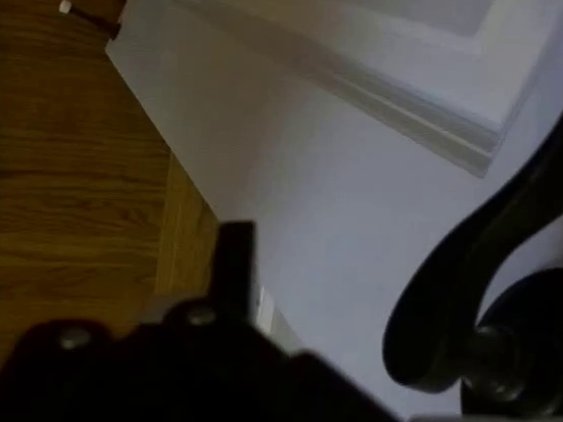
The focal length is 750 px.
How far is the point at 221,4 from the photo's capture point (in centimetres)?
73.0

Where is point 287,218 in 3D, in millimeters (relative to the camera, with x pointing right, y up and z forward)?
(4, -4, 477)

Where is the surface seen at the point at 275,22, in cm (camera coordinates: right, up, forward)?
(-0.5, 15.0, 59.5)

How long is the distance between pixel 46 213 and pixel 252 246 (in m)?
1.124

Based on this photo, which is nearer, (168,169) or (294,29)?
(294,29)

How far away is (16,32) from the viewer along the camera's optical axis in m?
1.107

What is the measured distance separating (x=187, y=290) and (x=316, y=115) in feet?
2.955

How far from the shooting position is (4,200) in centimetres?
118.1

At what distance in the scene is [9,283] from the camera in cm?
122.8

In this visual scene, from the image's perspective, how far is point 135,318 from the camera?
52.22 inches

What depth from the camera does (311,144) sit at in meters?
0.479

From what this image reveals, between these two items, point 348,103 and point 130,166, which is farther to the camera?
point 130,166

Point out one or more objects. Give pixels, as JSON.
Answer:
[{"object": "handle", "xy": [544, 173]}]

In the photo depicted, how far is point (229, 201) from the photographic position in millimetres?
568

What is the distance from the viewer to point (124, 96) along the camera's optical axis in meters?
1.191

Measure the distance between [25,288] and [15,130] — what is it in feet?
0.873

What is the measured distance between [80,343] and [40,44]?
1099 mm
